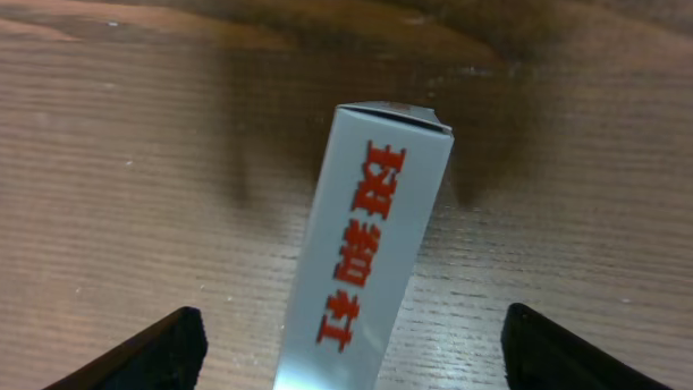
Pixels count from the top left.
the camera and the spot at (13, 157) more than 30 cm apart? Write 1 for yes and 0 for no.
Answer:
0
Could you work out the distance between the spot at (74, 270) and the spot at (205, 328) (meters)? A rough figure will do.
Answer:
0.06 m
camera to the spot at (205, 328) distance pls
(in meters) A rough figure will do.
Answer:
0.15 m
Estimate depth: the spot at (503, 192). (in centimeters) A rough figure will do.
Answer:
12 cm
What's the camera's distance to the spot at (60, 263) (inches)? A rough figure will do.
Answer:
6 in
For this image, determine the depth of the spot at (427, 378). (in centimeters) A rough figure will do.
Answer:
14 cm
